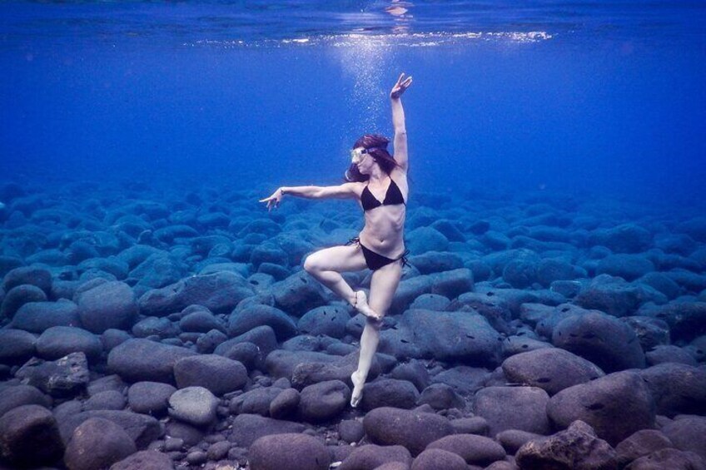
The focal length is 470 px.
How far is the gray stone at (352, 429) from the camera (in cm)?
507.4
